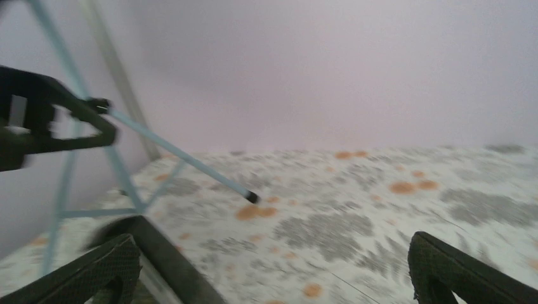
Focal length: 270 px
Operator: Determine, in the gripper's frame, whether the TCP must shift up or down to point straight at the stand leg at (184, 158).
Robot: Down
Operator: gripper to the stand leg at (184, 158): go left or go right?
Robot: Left
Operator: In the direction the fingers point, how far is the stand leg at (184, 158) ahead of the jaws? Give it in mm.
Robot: 360 millimeters
